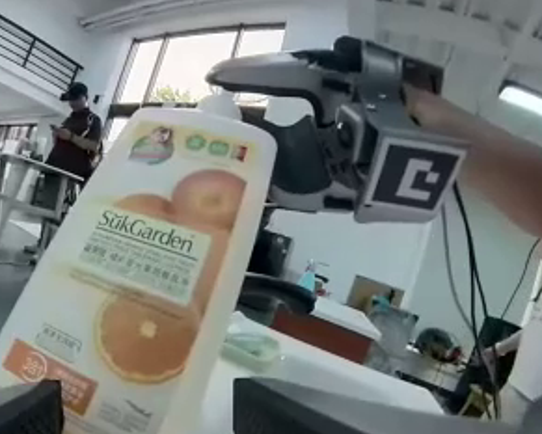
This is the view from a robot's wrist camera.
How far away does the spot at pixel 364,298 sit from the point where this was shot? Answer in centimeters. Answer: around 355.5 centimeters
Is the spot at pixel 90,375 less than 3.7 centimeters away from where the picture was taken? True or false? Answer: false
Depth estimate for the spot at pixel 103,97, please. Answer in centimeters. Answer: around 489.5 centimeters
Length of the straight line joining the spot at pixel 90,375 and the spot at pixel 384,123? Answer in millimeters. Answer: around 193 millimeters
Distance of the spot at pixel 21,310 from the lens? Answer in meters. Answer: around 0.076 meters
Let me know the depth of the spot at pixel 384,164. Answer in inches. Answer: around 6.9 inches
